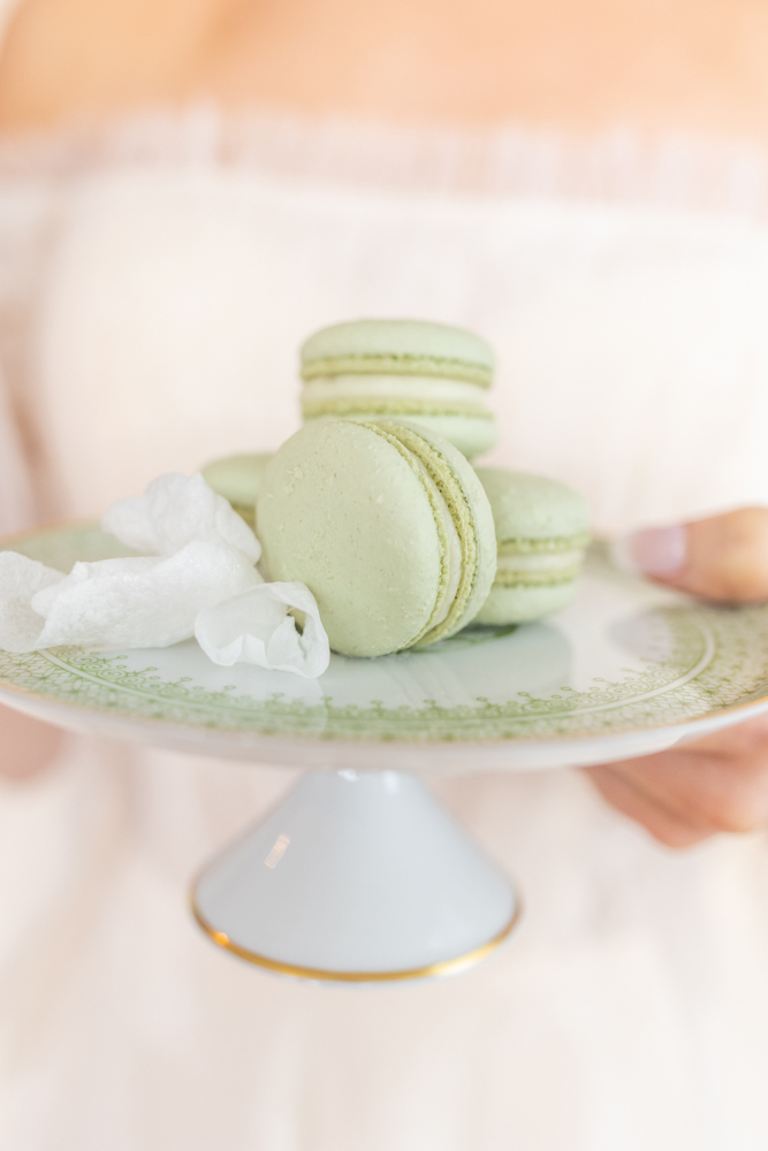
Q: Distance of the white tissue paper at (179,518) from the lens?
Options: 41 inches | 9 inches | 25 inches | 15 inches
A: 9 inches
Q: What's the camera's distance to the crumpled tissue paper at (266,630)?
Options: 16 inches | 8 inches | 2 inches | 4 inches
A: 8 inches
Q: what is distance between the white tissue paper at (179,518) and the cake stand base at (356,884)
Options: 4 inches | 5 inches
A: 4 inches
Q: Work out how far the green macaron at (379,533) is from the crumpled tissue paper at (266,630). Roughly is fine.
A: 1 inch
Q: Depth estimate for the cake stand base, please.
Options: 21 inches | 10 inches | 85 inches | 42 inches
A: 10 inches
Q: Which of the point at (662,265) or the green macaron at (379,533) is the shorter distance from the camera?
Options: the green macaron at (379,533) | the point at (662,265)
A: the green macaron at (379,533)
